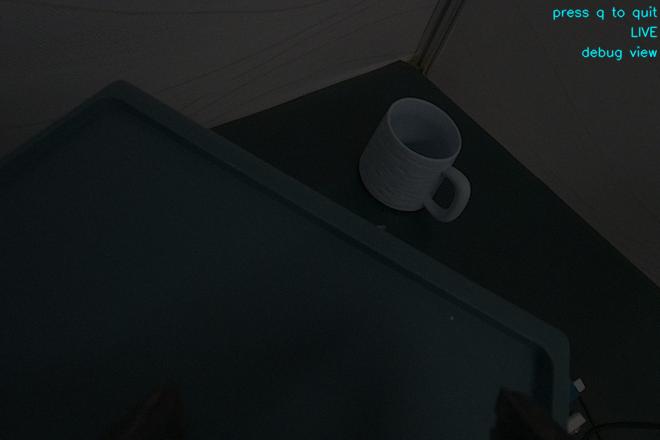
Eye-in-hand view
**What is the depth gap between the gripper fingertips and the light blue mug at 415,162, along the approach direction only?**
29.5 centimetres

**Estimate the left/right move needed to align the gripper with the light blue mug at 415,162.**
7.7 centimetres to the right

